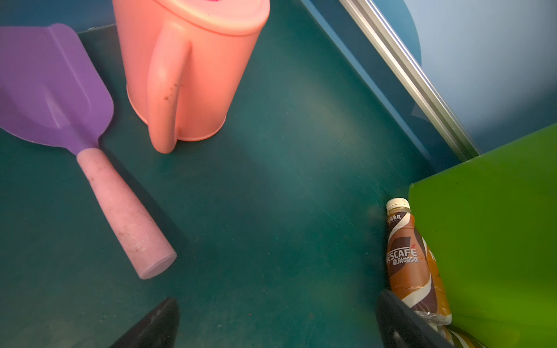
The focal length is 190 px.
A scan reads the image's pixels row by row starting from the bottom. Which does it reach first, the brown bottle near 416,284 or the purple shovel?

the brown bottle

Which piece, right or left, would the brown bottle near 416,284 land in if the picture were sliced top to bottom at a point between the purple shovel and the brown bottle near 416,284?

right

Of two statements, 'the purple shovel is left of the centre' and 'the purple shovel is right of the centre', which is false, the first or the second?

the second

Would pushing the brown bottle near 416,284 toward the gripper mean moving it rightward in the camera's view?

no

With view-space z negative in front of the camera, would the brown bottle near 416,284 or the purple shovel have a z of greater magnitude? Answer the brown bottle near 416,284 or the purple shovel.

the brown bottle

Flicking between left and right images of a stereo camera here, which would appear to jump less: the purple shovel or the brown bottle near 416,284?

the brown bottle

